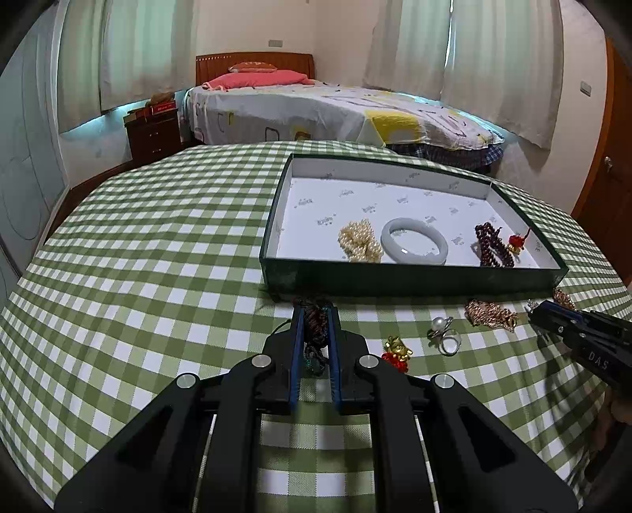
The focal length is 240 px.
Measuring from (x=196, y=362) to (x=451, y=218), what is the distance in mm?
310

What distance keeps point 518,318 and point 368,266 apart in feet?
0.531

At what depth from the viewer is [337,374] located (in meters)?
0.075

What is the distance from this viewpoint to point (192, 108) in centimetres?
148.4

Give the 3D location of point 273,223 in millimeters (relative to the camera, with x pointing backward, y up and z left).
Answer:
(-197, 26, 35)

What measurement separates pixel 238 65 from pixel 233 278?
232.6 centimetres

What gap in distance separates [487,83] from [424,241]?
171.8 centimetres

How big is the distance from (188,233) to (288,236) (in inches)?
4.11

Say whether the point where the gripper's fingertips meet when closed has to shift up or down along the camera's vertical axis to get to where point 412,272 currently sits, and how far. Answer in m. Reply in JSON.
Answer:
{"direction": "up", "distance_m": 0.023}

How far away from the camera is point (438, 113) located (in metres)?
1.025

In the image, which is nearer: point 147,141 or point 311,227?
point 311,227

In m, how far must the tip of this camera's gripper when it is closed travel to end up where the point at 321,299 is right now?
0.044

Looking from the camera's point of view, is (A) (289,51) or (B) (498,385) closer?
(B) (498,385)

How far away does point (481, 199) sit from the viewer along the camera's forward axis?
0.333 meters

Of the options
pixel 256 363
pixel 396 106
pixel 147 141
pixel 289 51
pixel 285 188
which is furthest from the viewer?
pixel 289 51

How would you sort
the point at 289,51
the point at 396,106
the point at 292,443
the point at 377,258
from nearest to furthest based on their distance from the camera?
the point at 292,443 → the point at 377,258 → the point at 396,106 → the point at 289,51

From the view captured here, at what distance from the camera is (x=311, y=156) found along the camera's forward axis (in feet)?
1.016

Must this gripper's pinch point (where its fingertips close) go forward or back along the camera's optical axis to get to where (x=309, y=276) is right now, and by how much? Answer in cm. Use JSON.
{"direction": "forward", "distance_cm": 3.0}

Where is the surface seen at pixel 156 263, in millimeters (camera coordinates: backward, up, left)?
(-187, -8, 146)

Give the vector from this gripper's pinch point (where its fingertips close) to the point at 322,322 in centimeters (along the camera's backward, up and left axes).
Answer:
(0.9, 0.0, -0.3)

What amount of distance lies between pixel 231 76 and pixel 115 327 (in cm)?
218.0

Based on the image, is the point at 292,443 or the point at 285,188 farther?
the point at 285,188

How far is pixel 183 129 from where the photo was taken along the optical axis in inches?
69.63

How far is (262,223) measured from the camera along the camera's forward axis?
24.1cm

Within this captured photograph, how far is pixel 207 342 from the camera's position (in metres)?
0.140

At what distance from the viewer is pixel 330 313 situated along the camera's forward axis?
115 mm

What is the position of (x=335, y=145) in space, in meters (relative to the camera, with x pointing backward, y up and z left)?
(-0.466, 0.227, -0.041)
